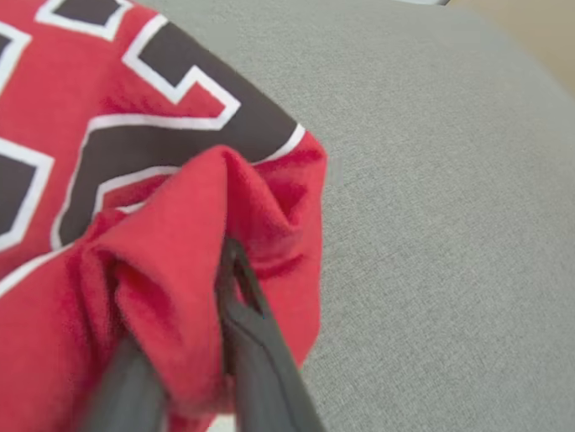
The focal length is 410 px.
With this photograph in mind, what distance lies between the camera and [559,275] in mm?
308

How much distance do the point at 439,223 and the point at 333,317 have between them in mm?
110

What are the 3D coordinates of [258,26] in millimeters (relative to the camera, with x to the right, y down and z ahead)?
(-22, -135, 294)

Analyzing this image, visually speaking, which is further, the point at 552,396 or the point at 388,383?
the point at 552,396

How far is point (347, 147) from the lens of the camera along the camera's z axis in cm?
25.9

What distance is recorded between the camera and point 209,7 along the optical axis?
28.2 centimetres

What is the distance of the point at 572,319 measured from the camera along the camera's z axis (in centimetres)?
29.0

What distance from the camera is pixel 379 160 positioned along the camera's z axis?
26.9cm

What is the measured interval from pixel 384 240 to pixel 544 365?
11.7cm

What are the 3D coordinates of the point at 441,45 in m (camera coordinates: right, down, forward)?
(0.141, -0.160, 0.419)

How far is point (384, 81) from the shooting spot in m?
0.327

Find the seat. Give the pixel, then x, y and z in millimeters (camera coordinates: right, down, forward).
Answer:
(469, 224), at (111, 6, 282)

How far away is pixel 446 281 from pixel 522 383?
2.54 inches

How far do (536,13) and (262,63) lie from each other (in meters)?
0.804

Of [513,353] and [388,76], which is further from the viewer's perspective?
[388,76]

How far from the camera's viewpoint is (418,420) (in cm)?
19.1

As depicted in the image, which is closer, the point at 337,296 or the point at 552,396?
the point at 337,296

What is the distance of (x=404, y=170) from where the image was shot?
0.908 feet
